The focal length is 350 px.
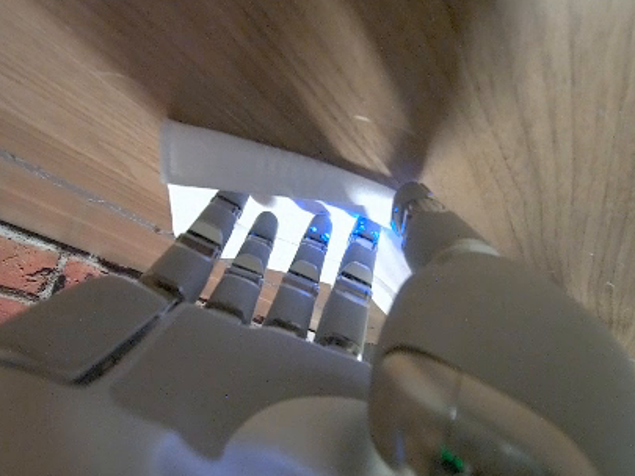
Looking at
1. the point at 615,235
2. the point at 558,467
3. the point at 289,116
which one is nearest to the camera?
the point at 558,467

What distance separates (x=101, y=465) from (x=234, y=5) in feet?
0.272

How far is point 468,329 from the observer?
4.9cm

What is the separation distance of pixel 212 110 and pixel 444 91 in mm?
68

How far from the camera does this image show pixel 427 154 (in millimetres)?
108

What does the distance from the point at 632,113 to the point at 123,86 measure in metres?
0.137

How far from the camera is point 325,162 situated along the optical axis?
12.0 cm

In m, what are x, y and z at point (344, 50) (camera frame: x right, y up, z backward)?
(0.006, 0.040, -0.082)

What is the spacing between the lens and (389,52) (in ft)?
0.261

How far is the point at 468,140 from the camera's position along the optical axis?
99 mm

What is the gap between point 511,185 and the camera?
0.372 feet

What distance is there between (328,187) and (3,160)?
0.603ft

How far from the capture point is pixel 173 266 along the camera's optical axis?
0.313 feet

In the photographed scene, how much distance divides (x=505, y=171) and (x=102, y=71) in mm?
126

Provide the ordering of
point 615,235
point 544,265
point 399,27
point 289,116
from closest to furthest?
1. point 399,27
2. point 289,116
3. point 615,235
4. point 544,265

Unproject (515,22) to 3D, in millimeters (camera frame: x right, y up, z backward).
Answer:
(38, 38, -68)

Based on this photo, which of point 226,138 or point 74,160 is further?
point 74,160

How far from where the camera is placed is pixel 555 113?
85mm

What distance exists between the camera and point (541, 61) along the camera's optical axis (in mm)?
74

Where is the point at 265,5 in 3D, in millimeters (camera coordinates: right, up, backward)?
(-11, 46, -76)

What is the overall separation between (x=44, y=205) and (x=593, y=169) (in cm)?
31.4

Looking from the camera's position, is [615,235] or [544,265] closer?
[615,235]
